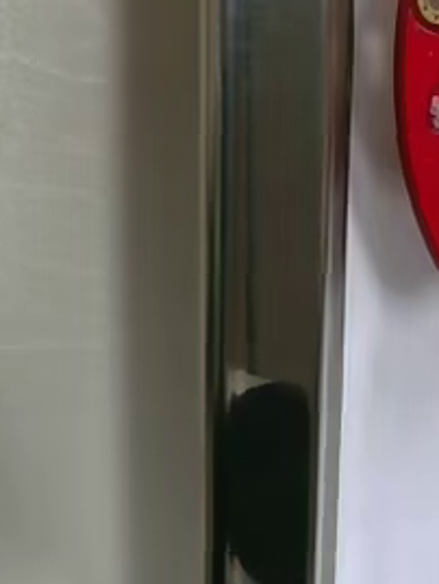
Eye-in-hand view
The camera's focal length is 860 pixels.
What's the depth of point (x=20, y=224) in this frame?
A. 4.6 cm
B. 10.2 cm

B

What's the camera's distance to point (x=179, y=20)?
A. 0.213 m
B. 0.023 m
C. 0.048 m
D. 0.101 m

D

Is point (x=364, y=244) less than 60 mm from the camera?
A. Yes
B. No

B

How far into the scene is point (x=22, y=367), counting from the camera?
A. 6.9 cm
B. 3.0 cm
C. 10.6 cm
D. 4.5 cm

C

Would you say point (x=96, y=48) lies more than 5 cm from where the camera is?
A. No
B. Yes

B

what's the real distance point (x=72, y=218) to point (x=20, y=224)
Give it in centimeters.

0.6 cm

